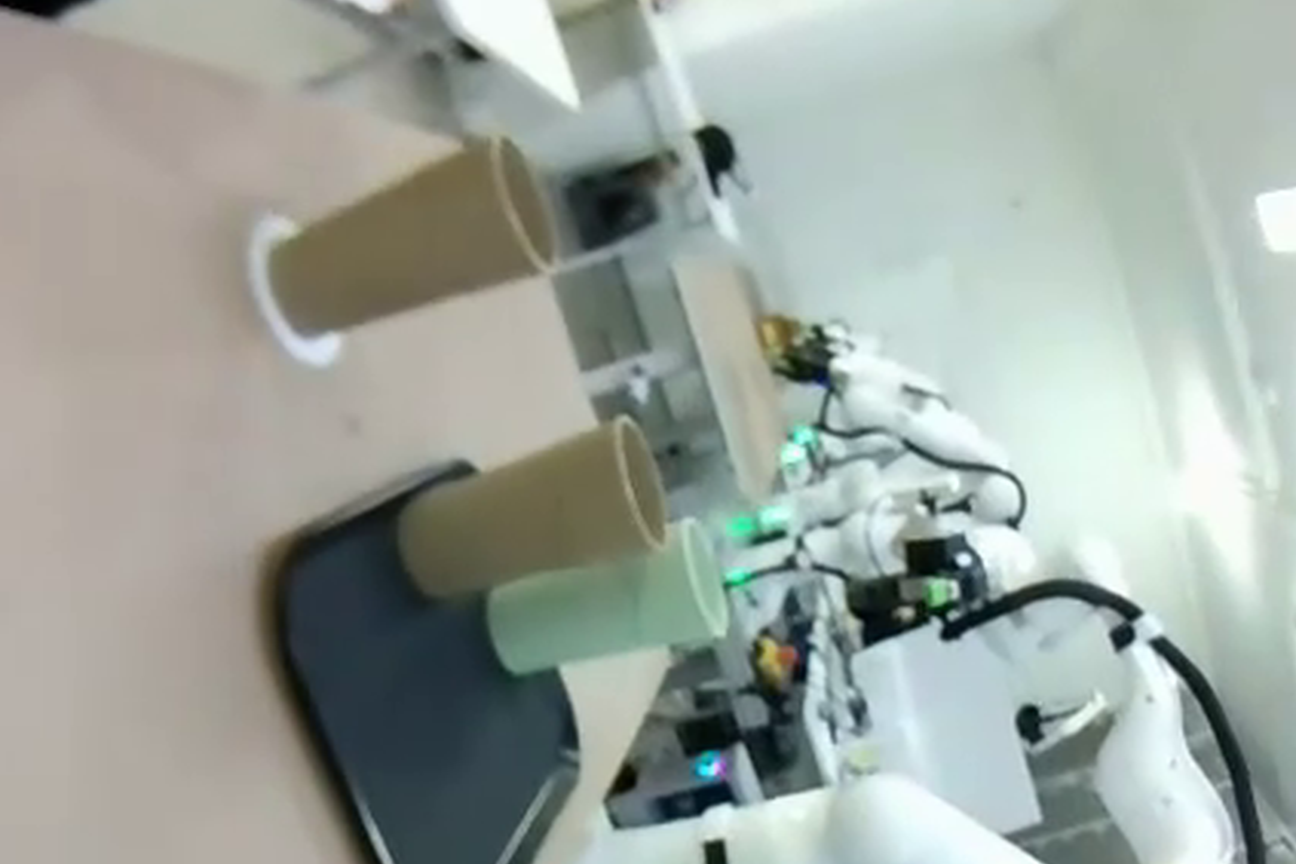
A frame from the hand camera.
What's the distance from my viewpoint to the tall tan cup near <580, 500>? 65.7 cm
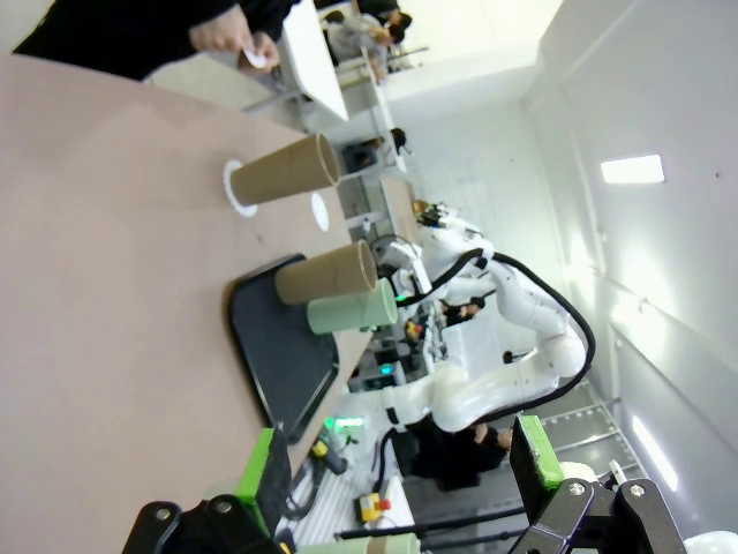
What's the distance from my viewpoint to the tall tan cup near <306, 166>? 59.0 cm
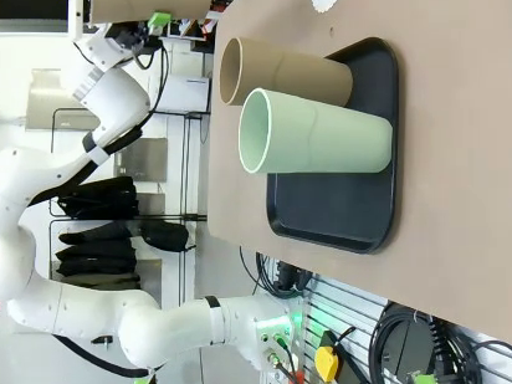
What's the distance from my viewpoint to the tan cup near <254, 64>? 48.1 cm
